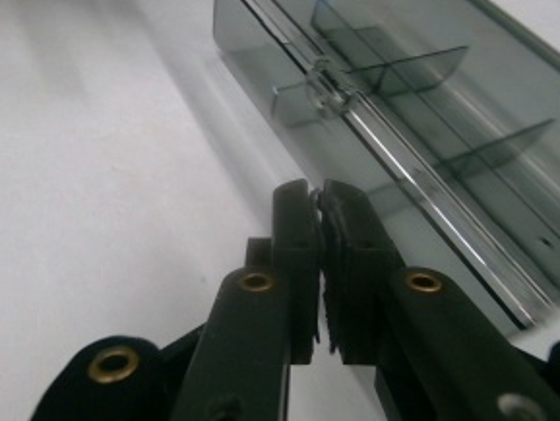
- depth at the box at <473, 117>: 22.3 cm
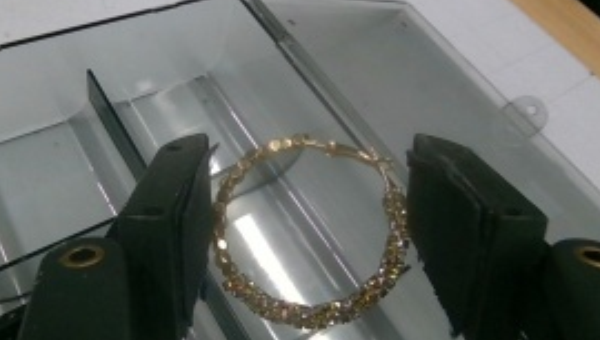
- depth at the spot at pixel <63, 232>: 16.1 cm
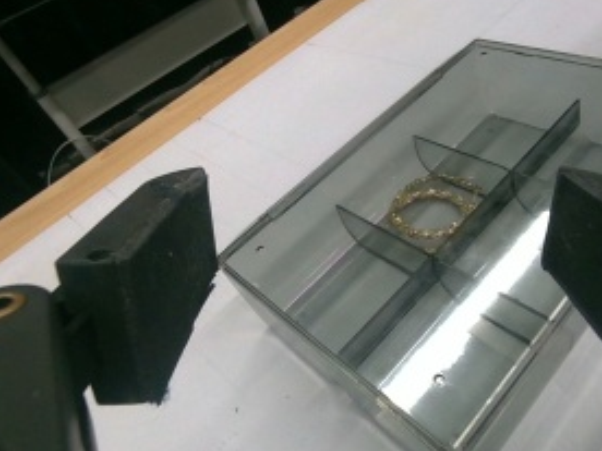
- depth at the spot at pixel <190, 277>: 10.0 cm
